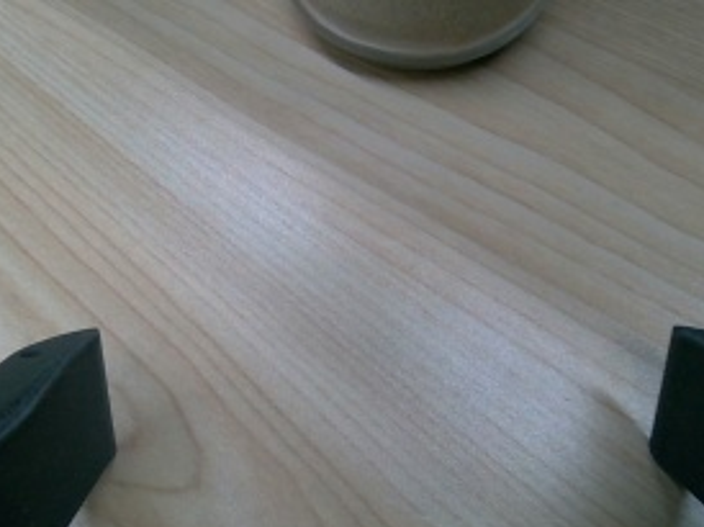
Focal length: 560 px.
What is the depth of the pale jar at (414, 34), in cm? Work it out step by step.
Actual size: about 4.6 cm
Edge pixels: (317, 34), (520, 34)
Size in pixels = 520 - 317 = 203 px
Distance from the camera = focal length * actual size / size in pixels = 560 * 4.6 / 203 = 12.7 cm
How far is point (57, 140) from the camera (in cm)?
11.7
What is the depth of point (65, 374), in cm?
6.6
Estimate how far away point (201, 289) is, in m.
0.101
